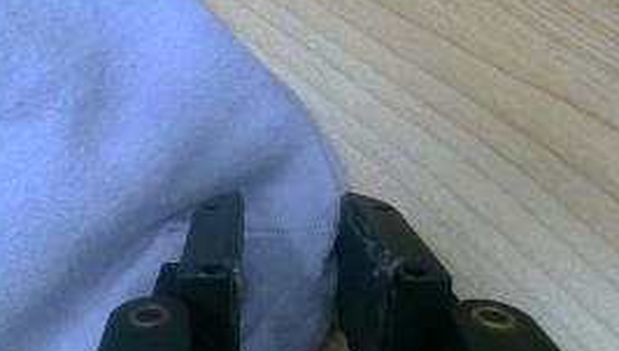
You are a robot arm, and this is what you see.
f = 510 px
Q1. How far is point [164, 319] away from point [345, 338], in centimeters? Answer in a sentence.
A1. The real-world distance between point [164, 319] and point [345, 338] is approximately 4.1 cm.

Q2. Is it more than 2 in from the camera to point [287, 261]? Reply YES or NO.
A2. YES

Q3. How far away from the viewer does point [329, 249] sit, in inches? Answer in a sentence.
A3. From where the picture was taken, point [329, 249] is about 3.8 in away.

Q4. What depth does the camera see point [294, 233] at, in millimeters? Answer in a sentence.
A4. The z-distance from the camera to point [294, 233] is 96 mm.

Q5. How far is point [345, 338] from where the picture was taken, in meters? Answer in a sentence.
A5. The z-distance from the camera to point [345, 338] is 0.094 m.

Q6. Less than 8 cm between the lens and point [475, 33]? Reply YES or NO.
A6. NO

